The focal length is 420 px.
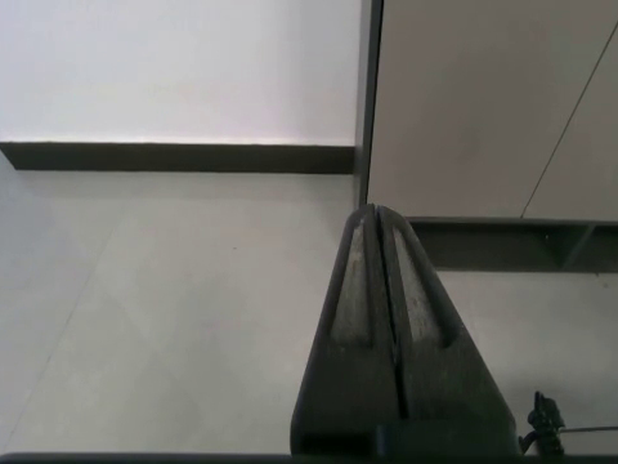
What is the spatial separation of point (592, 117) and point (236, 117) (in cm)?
52.0

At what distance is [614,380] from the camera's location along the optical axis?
52.2 cm

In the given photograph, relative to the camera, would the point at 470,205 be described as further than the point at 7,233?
No

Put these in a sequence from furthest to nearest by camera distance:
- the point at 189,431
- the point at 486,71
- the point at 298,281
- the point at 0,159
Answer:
1. the point at 0,159
2. the point at 298,281
3. the point at 189,431
4. the point at 486,71

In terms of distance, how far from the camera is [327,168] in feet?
2.562

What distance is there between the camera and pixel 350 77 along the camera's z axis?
65.7cm

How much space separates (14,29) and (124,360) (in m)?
0.479

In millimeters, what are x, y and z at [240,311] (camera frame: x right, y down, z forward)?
(-96, 113, 605)

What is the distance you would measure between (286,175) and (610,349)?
0.588 metres

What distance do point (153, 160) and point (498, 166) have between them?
58.7 cm

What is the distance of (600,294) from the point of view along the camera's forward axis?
61.0 cm

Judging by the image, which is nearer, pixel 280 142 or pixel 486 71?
pixel 486 71

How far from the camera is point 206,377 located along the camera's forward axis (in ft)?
1.781

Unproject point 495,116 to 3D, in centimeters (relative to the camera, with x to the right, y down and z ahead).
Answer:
(19.3, -12.0, 42.3)

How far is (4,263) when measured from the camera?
67.3cm

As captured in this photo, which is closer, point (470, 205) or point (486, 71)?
point (486, 71)

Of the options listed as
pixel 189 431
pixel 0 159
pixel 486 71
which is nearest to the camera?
pixel 486 71

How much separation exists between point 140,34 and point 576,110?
57.1cm

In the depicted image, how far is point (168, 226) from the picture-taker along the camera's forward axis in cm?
71.3

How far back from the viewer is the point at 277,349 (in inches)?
22.21

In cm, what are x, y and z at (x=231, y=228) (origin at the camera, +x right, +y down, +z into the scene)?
(-12.7, -0.5, 70.8)

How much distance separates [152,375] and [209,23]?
0.478 meters

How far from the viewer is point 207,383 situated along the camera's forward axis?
1.760 feet
